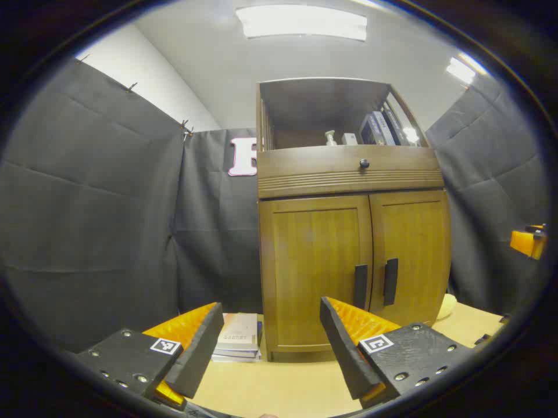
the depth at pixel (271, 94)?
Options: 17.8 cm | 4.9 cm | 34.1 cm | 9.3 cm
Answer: 34.1 cm
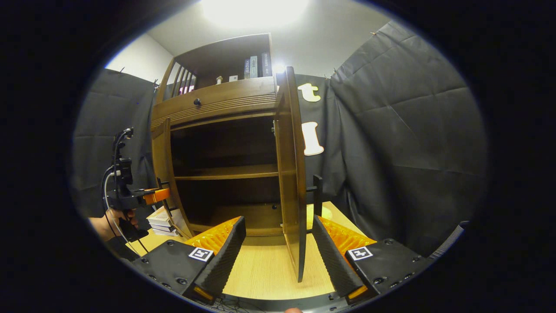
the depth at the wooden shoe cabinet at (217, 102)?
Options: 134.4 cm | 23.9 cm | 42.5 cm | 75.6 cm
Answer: 42.5 cm
